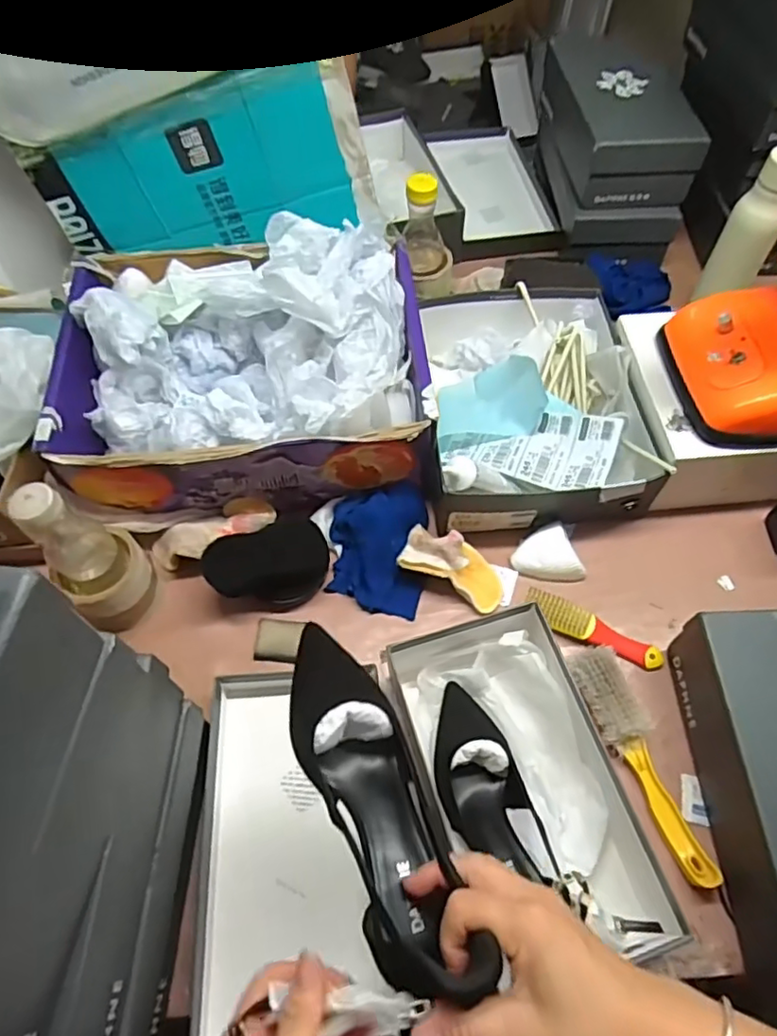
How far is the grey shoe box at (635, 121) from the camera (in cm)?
91.5
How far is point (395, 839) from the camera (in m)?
0.366
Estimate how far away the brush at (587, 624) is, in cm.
67.5
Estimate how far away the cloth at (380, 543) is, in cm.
71.0
